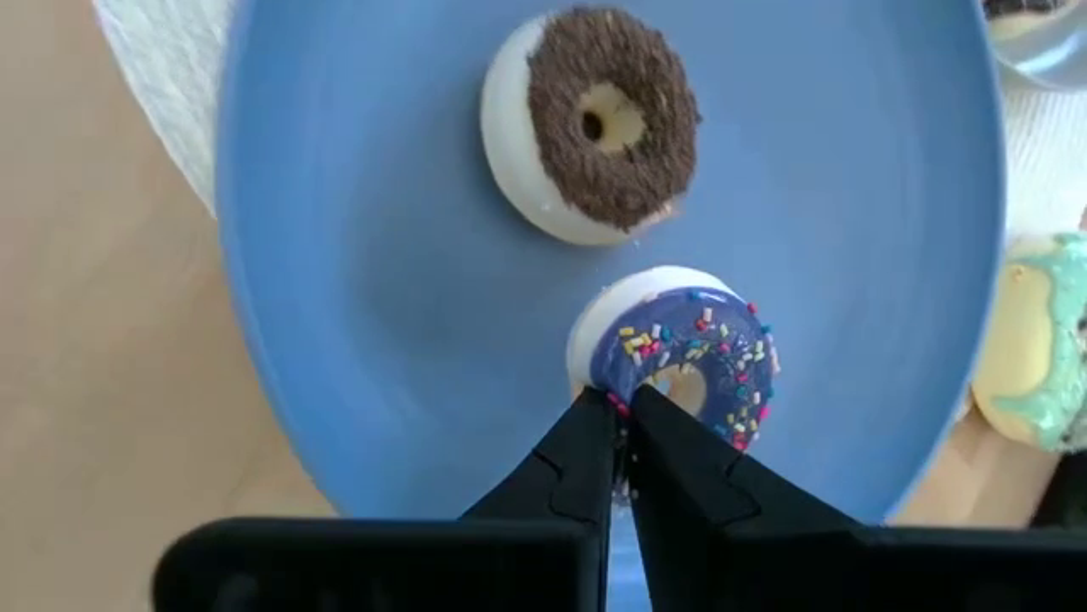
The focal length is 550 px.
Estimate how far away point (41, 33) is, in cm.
9.4
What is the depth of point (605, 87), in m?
0.114
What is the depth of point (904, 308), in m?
0.165
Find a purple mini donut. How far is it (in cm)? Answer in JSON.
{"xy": [683, 356], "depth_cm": 10.6}
